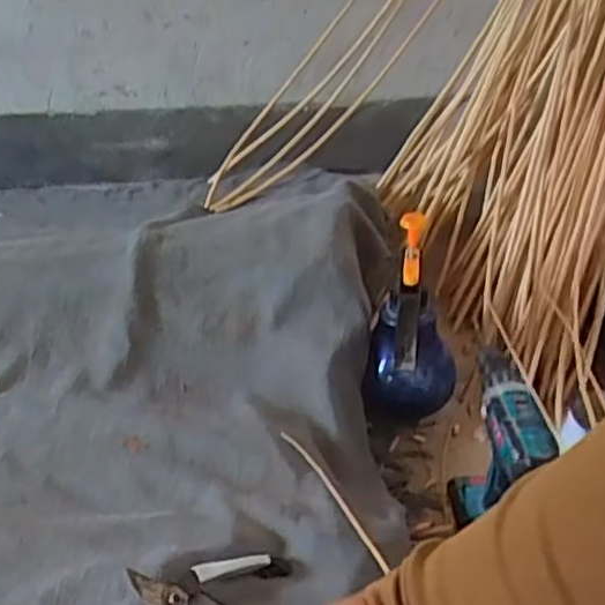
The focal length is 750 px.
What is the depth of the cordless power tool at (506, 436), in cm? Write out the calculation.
Edges: (502, 351), (457, 529)
Real size across the view ≈ 21.0 cm
Size in pixels = √((502 − 457)² + (529 − 351)²) = 184 px
Depth = focal length × real size ÷ size in pixels = 750 × 21.0 ÷ 184 = 85.6 cm
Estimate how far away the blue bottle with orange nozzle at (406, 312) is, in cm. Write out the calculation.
Edges: (422, 213), (388, 418)
Real size across the view ≈ 27.5 cm
Size in pixels = √((422 − 388)² + (418 − 213)²) = 208 px
Depth = focal length × real size ÷ size in pixels = 750 × 27.5 ÷ 208 = 99.2 cm
